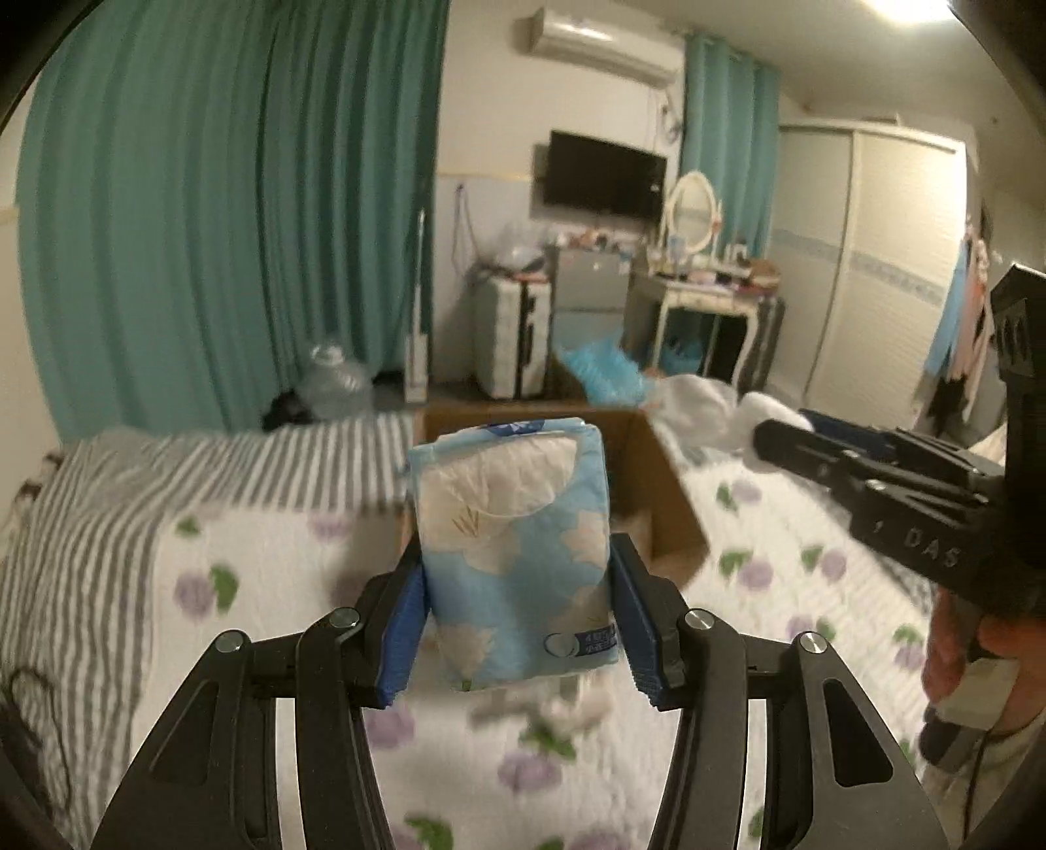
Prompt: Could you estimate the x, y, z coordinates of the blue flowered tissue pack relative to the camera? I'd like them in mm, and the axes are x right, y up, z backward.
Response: (-1, -30, -102)

